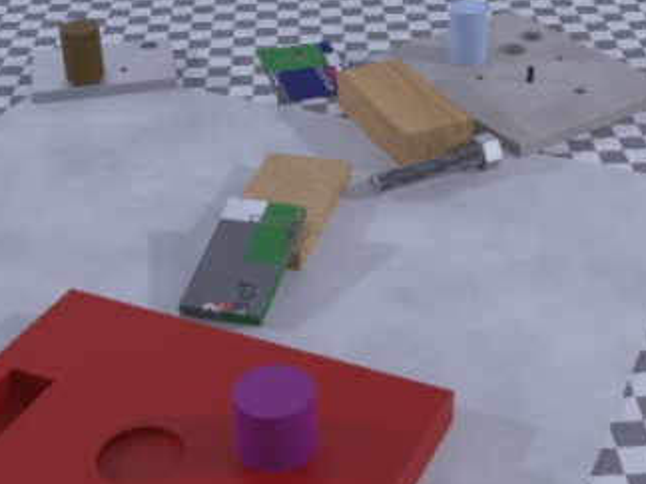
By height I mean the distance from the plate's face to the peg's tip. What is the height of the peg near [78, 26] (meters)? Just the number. 0.035
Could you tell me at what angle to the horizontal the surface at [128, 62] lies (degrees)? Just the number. 0
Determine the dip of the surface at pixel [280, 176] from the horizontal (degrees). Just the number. 0
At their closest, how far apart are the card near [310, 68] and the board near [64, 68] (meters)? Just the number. 0.059
